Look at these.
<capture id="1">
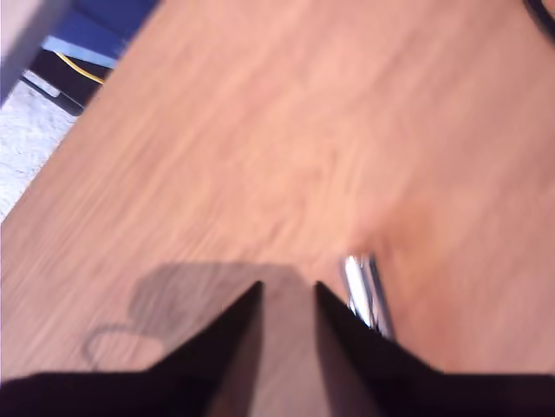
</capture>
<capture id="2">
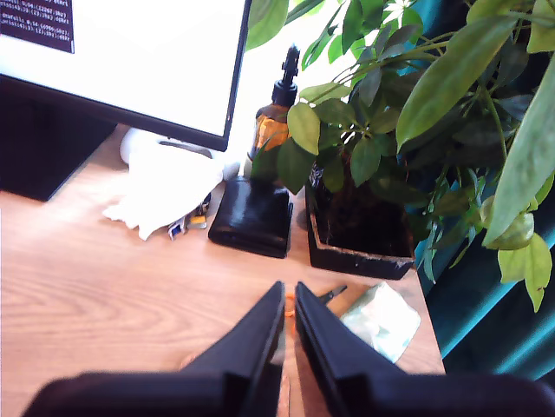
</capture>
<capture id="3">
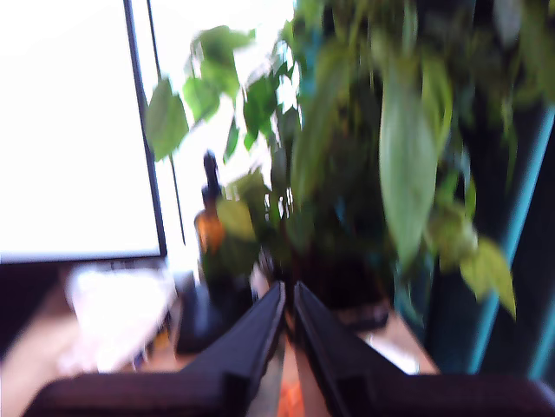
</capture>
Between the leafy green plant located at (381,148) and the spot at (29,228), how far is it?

~36.3 centimetres

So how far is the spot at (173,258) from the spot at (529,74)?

~44.0 centimetres

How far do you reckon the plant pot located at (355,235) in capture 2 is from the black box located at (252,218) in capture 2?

~13.7 centimetres

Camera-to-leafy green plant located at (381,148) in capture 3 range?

~15.9 centimetres

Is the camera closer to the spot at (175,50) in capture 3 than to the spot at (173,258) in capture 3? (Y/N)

Y

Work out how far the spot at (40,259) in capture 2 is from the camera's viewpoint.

~40.1 centimetres

